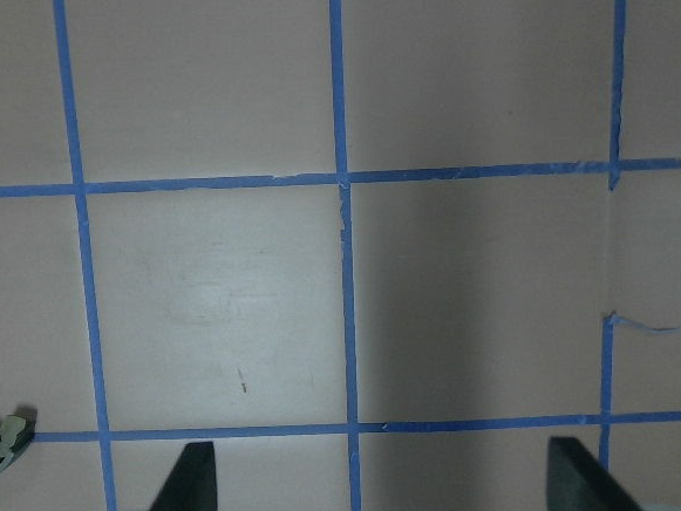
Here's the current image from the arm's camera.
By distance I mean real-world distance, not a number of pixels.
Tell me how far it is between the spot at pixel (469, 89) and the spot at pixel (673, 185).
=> It's about 204mm.
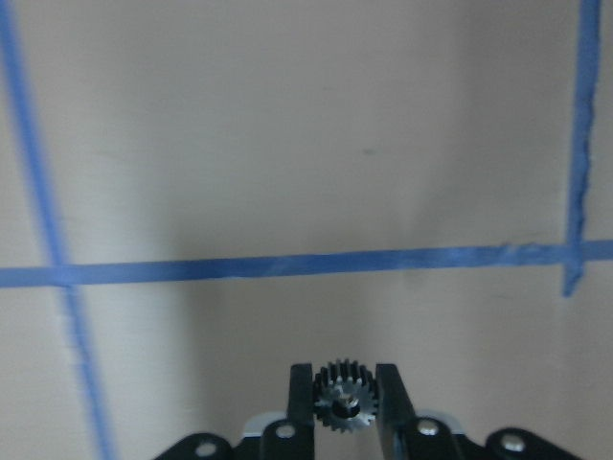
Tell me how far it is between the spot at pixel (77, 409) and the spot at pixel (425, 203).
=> It's about 231mm.
